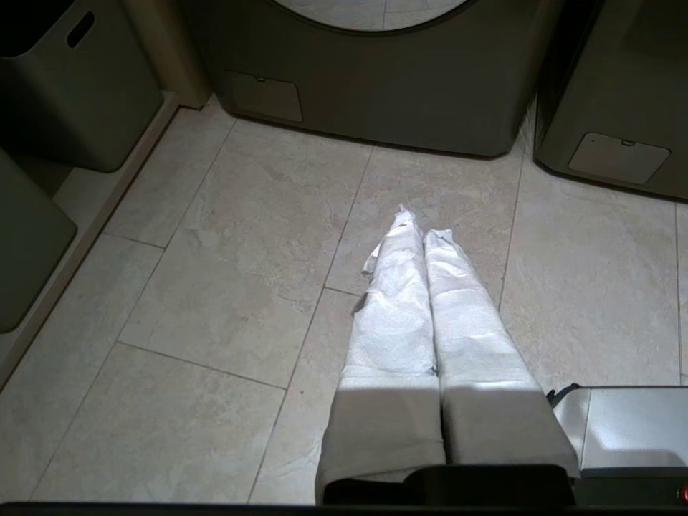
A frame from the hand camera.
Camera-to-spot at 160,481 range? 82.3 cm
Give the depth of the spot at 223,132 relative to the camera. 121.3 cm
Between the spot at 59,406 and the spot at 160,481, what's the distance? 25.1 cm
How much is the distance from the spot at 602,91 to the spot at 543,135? 18.7 cm
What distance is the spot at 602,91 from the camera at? 82.0 cm
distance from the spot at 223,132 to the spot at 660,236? 105.4 cm
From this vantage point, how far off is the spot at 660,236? 95.9 cm
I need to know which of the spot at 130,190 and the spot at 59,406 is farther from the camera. The spot at 130,190
